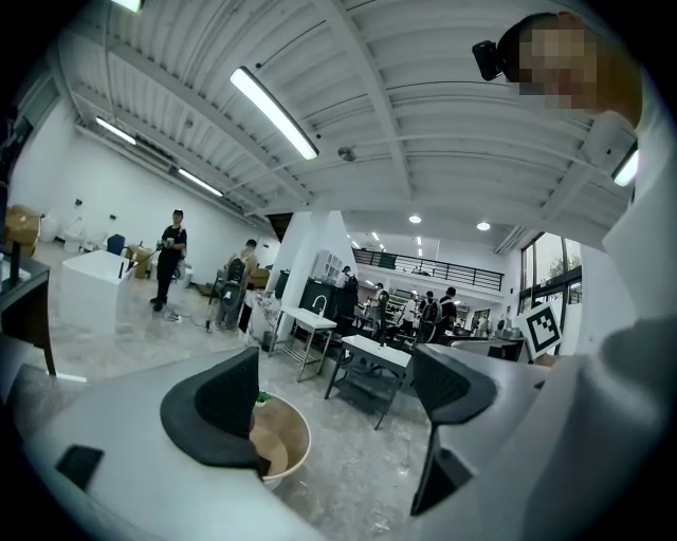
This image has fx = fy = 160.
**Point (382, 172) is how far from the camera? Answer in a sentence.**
That's 1.99 metres.

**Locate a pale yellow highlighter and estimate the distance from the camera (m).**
I can't find the pale yellow highlighter in this picture.

